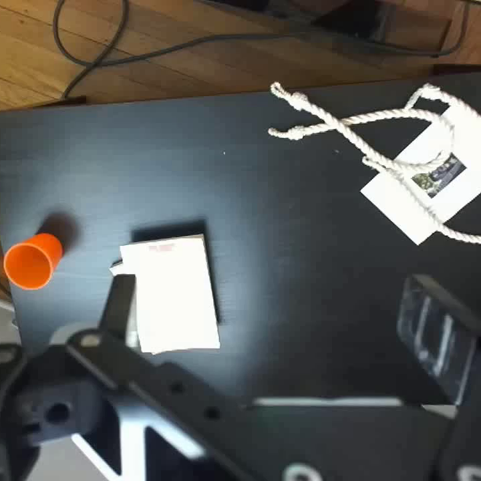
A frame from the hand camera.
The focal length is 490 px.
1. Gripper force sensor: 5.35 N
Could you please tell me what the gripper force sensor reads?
5.35 N
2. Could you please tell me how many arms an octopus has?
Eight arms
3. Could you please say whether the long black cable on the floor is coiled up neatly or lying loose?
Lying loose
4. what depth is the upright orange cup at (31, 262) at
Give it in meters.
0.819
5. What is the depth value of the white printed sheet at (475, 143), in meters?
0.706
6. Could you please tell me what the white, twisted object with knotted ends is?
A rope
7. Determine whether the upright orange cup at (31, 262) is narrower than 0.041 m.
nope
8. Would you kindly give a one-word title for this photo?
Tabletop
